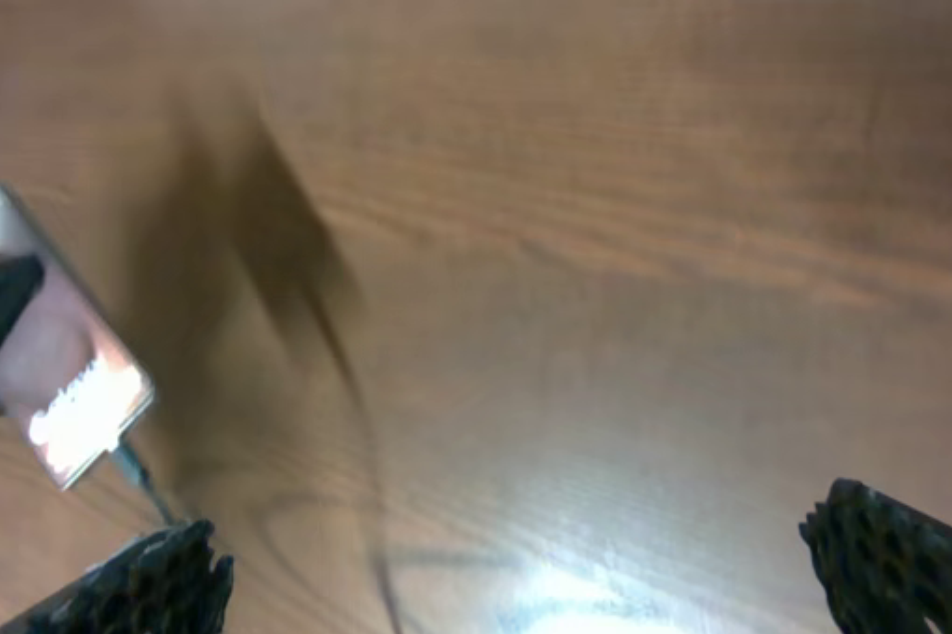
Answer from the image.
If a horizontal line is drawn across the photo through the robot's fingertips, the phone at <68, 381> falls above it.
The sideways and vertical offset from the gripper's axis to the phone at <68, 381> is 0.221 m to the left and 0.081 m down.
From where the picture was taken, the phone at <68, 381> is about 0.312 m away.
